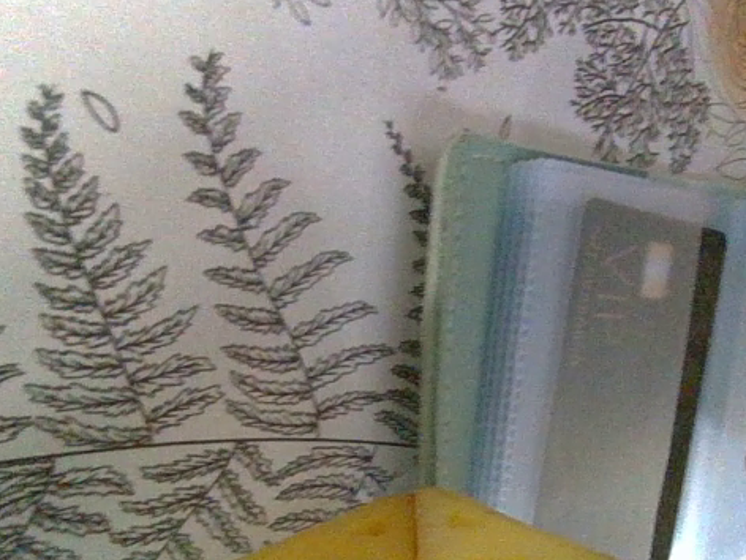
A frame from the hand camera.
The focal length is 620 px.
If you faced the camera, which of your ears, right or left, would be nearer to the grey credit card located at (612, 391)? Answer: left
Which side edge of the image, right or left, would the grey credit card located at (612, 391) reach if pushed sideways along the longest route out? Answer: left
